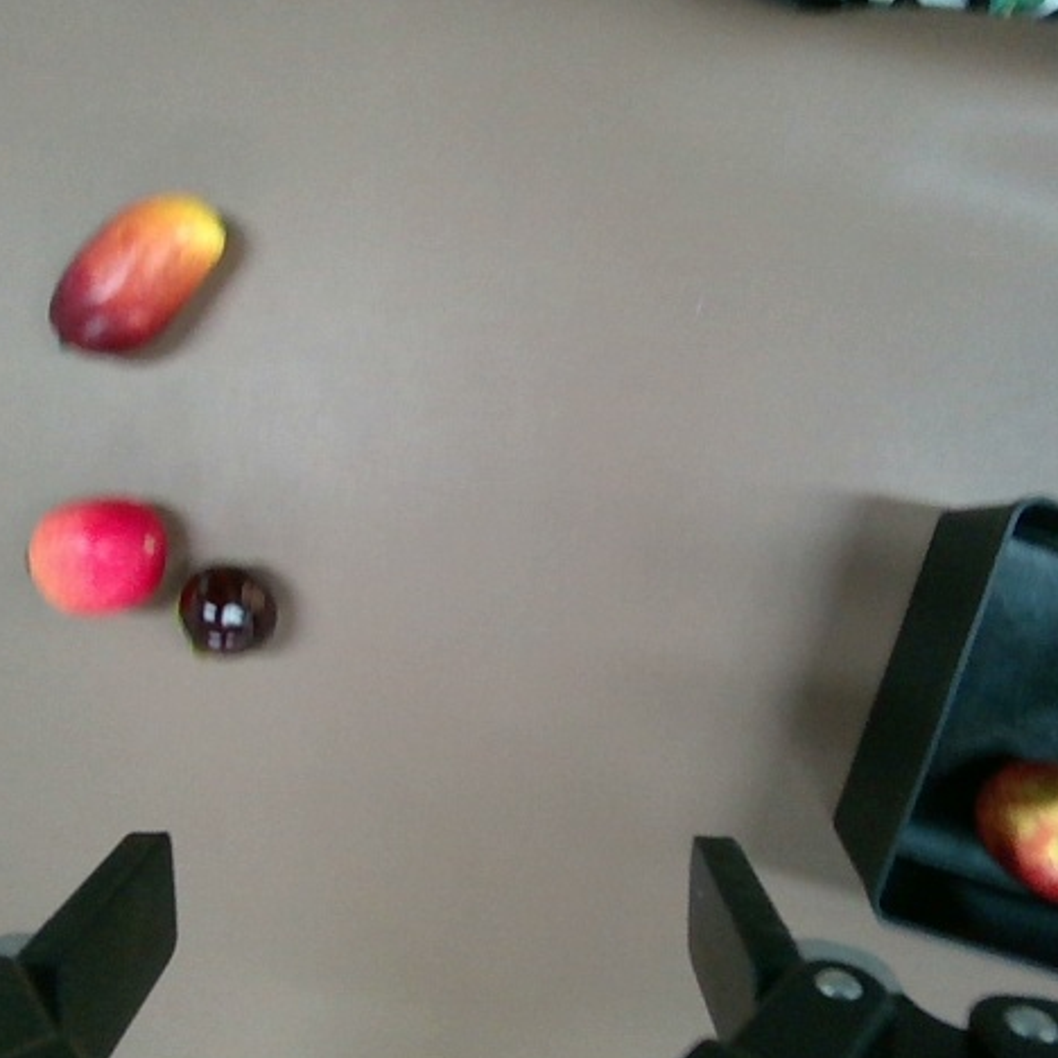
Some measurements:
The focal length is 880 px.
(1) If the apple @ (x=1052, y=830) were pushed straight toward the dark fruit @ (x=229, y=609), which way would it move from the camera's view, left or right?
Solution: left
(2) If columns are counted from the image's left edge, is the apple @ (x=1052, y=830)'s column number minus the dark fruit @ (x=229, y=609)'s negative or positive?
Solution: positive
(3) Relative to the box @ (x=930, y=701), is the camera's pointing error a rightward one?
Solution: no
